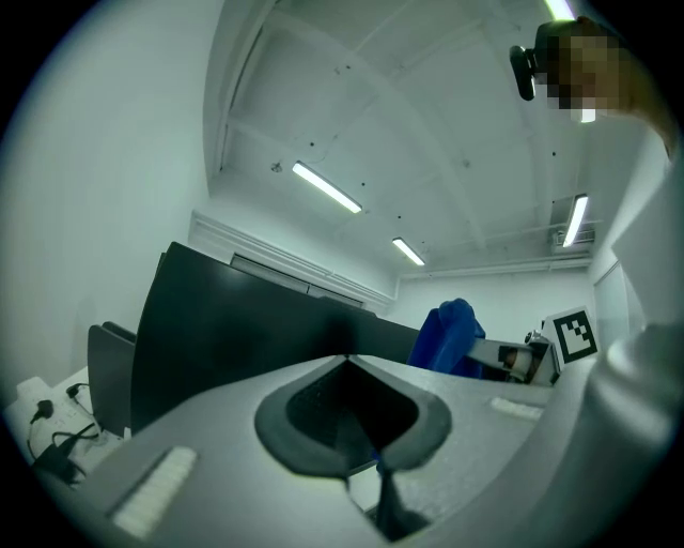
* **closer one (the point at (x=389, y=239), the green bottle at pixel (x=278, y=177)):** Green bottle not found.
